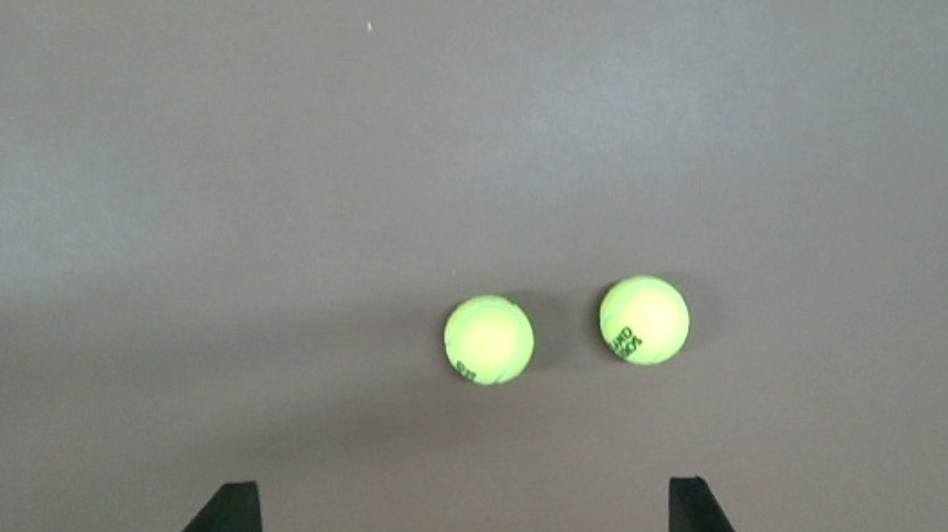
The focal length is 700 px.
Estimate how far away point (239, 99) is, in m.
0.559
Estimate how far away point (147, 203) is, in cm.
56.5
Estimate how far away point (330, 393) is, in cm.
57.5
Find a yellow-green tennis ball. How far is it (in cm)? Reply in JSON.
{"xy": [644, 317], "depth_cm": 51.0}
